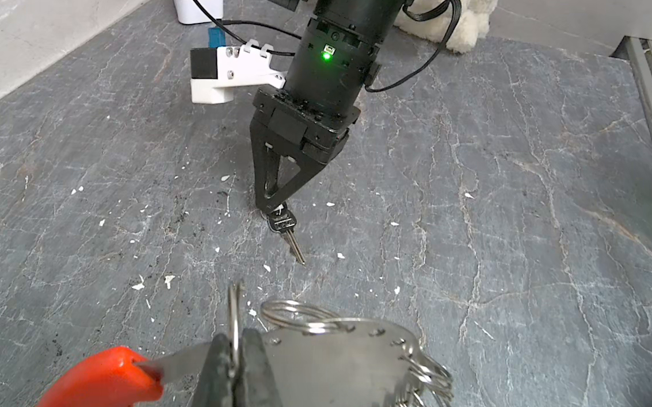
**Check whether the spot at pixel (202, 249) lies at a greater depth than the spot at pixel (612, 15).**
No

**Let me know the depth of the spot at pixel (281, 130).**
28 cm

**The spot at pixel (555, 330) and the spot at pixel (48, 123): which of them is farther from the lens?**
The spot at pixel (48, 123)

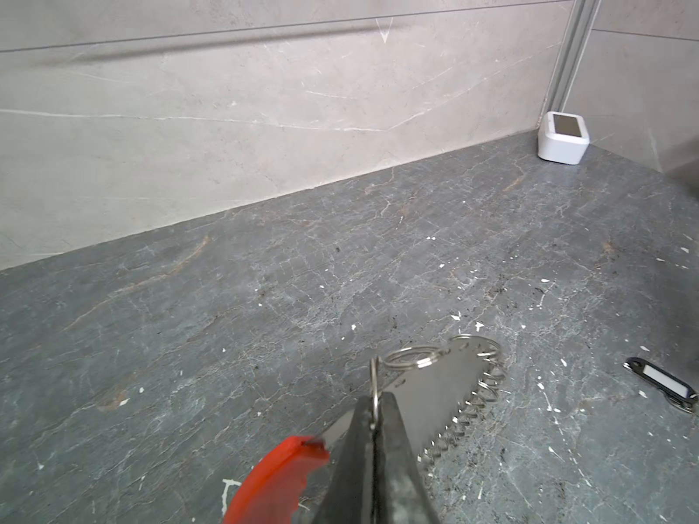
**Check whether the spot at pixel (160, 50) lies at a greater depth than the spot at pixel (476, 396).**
Yes

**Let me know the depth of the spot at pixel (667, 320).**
28 cm

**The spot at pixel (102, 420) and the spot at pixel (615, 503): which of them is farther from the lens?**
The spot at pixel (102, 420)

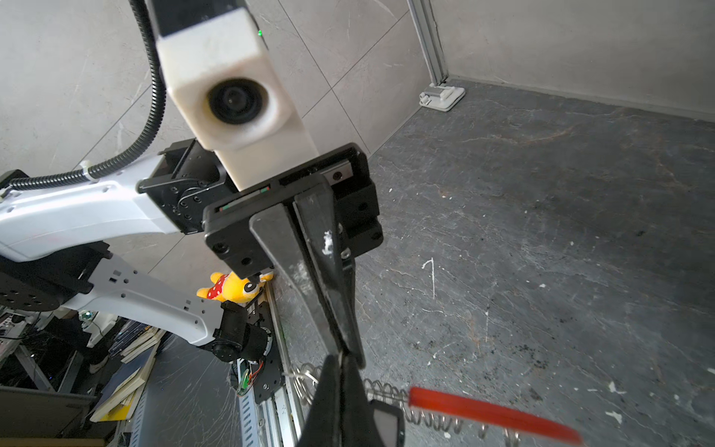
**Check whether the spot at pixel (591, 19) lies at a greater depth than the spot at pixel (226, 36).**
Yes

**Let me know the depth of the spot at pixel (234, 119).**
9 cm

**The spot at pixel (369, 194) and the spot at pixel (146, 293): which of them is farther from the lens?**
The spot at pixel (146, 293)

